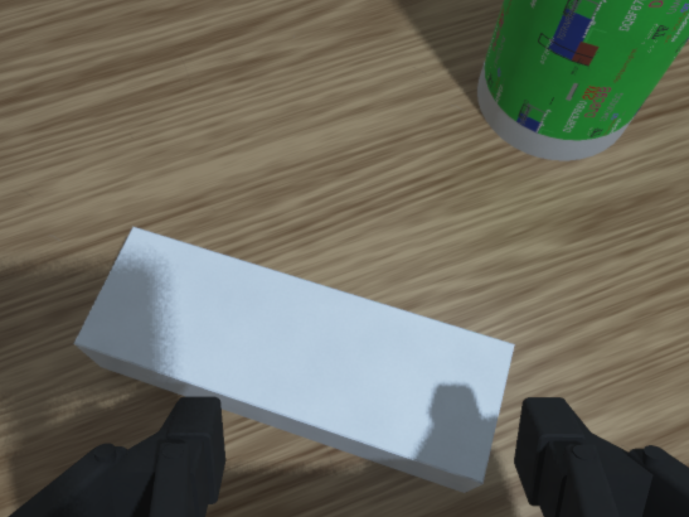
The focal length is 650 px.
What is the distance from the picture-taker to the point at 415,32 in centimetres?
31.4

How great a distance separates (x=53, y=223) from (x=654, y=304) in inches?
9.55

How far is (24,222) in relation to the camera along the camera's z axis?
266mm

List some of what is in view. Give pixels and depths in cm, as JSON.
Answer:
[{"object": "block", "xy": [301, 357], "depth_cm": 21.5}]

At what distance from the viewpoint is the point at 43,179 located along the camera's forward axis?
275 mm

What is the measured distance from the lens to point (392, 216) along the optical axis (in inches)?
10.71

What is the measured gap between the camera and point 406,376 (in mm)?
213

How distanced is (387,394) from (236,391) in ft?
0.160

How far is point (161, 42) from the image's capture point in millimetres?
308

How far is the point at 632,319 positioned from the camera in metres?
0.256

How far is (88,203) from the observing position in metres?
0.271

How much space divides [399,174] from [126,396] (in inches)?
5.59

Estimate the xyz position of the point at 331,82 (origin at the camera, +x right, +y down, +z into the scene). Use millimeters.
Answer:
(-6, -80, 300)

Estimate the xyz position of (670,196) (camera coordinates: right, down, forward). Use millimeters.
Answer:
(135, -26, 279)
